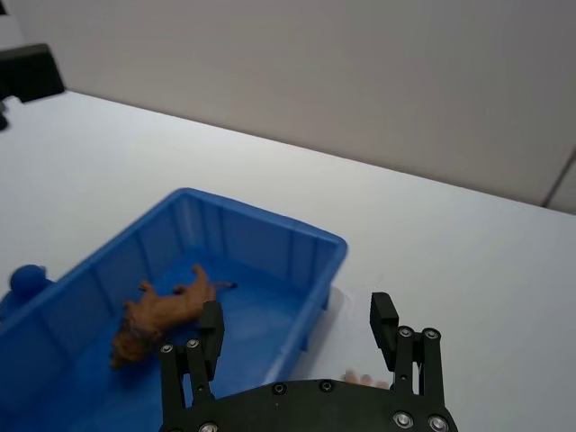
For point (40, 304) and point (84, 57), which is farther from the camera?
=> Point (84, 57)
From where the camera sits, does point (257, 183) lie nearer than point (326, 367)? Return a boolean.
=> False
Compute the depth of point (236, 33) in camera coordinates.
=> About 0.517 meters
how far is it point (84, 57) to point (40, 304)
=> About 0.601 meters
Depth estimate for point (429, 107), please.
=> About 0.460 meters
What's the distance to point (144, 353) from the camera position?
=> About 0.266 meters
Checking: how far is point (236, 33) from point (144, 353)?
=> About 0.449 meters
